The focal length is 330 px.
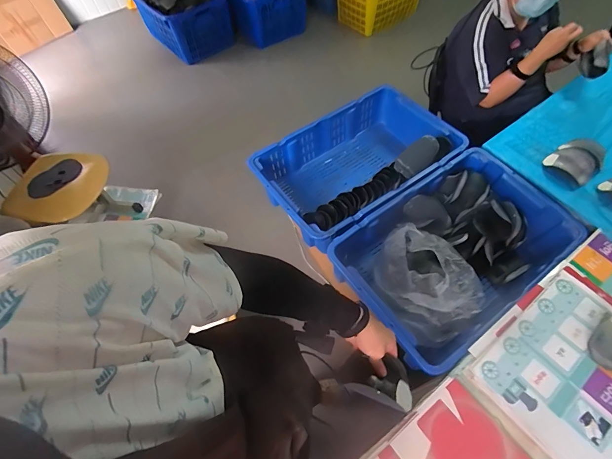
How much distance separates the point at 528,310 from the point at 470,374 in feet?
0.778

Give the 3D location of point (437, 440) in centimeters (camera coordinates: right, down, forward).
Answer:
(27.9, 45.0, 71.2)

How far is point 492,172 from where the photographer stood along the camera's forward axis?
1.139 m

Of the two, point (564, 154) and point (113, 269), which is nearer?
point (113, 269)

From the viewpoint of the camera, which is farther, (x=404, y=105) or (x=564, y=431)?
(x=404, y=105)

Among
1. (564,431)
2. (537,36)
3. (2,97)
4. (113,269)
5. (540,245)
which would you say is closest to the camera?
(113,269)

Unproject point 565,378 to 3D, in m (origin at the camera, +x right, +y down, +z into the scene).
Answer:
(0.602, 0.345, 0.775)

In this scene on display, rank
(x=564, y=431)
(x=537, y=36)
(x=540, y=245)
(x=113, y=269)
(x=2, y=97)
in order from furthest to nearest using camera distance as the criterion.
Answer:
(x=537, y=36)
(x=2, y=97)
(x=540, y=245)
(x=564, y=431)
(x=113, y=269)

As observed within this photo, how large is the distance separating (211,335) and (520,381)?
700 mm

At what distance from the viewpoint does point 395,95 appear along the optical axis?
1337 mm

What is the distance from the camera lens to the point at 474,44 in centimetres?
133.0

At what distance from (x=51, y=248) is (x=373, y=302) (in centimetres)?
79.2

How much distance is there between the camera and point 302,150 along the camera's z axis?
4.253 ft

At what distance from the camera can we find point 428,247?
991mm

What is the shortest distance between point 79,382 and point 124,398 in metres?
0.040

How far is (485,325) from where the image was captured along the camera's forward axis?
860 mm

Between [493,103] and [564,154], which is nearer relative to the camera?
[564,154]

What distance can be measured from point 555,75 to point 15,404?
1983mm

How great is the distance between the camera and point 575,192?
1.068 metres

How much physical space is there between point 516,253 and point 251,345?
3.138 ft

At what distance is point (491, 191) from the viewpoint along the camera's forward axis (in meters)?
1.138

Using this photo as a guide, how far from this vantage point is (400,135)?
141.8 centimetres

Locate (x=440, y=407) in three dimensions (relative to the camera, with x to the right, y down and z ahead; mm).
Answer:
(299, 396, 744)
